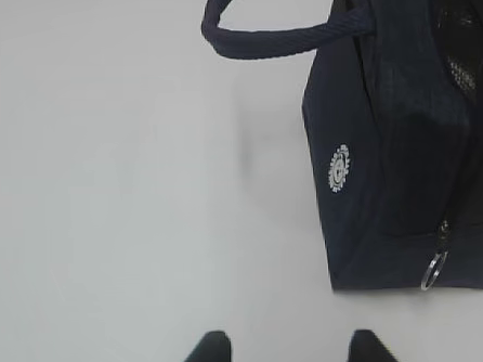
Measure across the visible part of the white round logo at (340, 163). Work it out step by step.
Physical span ≈ 3.7 cm
Opposite edges: (334, 192), (344, 145)
Apparent span = sqrt((344 - 334)^2 + (192 - 145)^2) = 48 px
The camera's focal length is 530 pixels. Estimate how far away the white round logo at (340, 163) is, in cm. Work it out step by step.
Depth = focal length * physical span / apparent span = 530 * 3.7 / 48 = 40.9 cm
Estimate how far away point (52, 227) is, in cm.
45.1
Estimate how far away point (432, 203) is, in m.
0.317
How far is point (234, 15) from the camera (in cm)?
63.3
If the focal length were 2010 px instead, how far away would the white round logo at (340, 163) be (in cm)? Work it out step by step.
Depth = focal length * physical span / apparent span = 2010 * 3.7 / 48 = 154.9 cm
